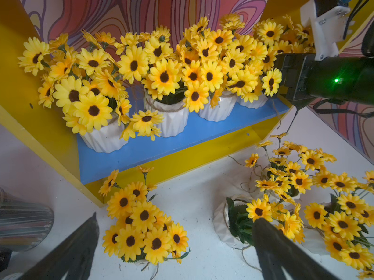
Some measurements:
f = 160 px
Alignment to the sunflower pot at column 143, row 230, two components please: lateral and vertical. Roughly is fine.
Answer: left: 4 cm; down: 11 cm
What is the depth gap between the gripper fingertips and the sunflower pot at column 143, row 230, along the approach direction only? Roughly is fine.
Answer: about 7 cm
